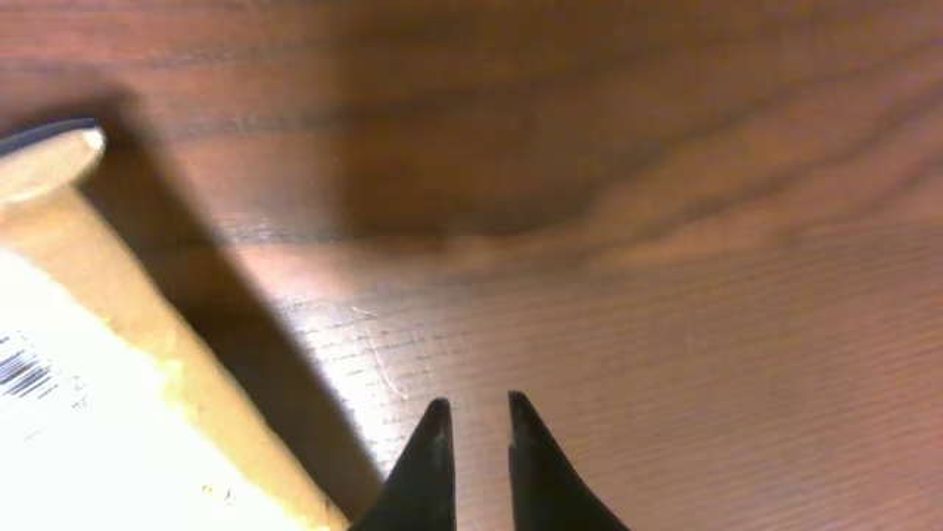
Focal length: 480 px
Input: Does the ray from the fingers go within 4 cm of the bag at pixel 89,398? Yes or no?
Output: no
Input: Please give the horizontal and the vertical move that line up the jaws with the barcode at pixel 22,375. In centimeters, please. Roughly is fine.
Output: 10 to the left, then 0 up
